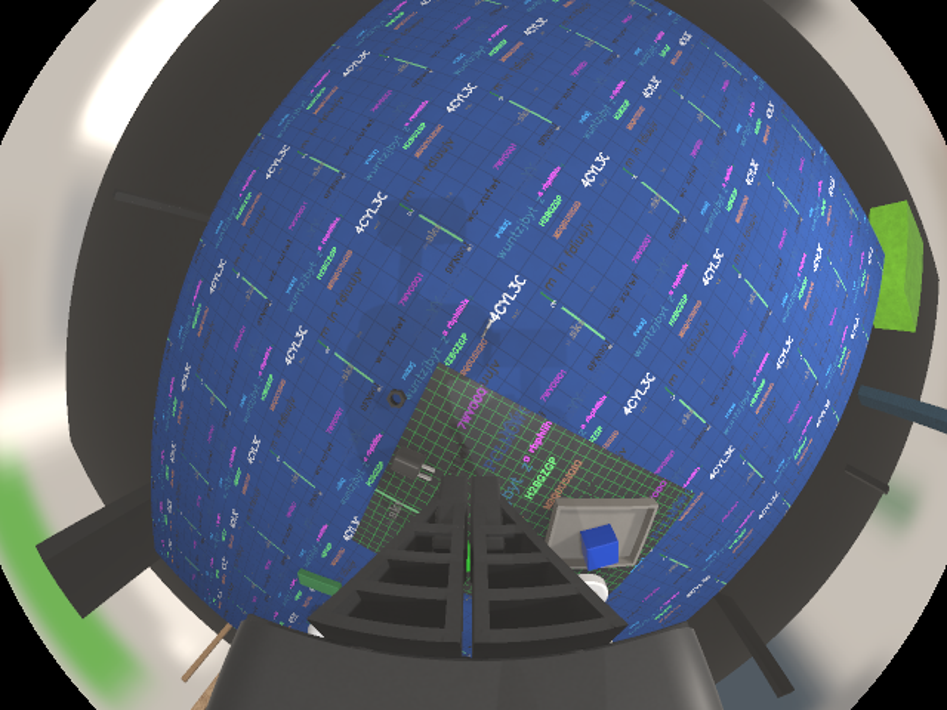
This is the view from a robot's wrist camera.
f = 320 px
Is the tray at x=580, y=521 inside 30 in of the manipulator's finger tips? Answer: Yes
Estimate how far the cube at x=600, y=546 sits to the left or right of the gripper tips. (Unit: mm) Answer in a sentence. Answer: The lateral move that lines the hand up with the cube at x=600, y=546 is 155 mm right.
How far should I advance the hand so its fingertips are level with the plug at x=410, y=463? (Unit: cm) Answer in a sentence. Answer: The along-axis distance from the fingertips to the plug at x=410, y=463 works out to 19.7 cm.
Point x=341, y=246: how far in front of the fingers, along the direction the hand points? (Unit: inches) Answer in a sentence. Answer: The approach-axis offset between the TCP and point x=341, y=246 is 11.8 in.
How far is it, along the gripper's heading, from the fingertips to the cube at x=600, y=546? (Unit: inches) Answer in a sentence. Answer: For the fingertips to be even with the cube at x=600, y=546, the arm must advance 5.7 in.
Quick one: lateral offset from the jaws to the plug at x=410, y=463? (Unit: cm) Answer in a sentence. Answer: The lateral move that lines the hand up with the plug at x=410, y=463 is 6.9 cm left.
